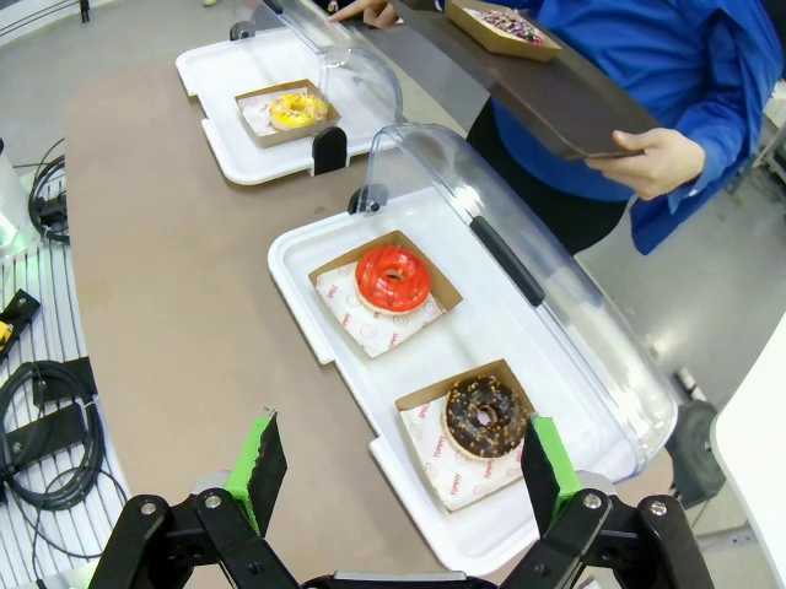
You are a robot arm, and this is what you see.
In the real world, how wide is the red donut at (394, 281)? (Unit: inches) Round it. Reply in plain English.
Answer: 3 inches
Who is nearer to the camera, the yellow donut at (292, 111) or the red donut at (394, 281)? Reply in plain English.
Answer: The red donut sits closer.
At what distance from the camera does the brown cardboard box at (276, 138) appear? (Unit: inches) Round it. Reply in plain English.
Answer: About 25 inches from the camera.
